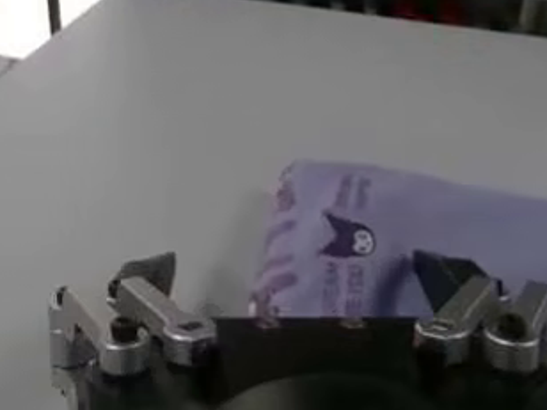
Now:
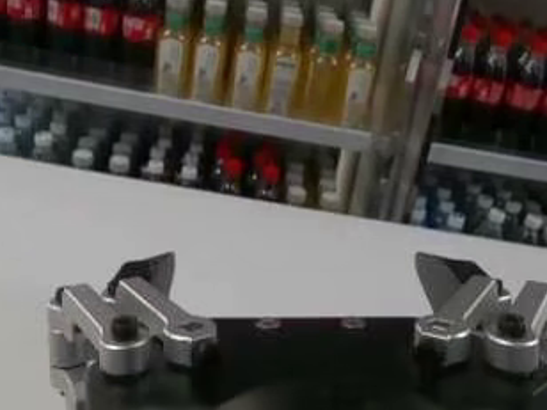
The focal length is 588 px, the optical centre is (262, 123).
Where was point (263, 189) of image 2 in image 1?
hidden
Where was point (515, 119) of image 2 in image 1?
out of view
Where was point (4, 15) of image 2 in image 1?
out of view
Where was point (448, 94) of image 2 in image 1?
out of view
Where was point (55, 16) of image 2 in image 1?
out of view
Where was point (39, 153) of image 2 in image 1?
hidden
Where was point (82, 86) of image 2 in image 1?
out of view
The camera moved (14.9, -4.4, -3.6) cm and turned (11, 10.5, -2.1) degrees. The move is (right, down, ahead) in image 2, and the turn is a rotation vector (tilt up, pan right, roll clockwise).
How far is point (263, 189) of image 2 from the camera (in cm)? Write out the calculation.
Match in image 1: hidden, so can't triangulate
Estimated depth ≈ 117.6 cm
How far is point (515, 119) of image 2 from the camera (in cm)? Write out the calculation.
Match in image 1: out of view, so can't triangulate
Estimated depth ≈ 116.4 cm
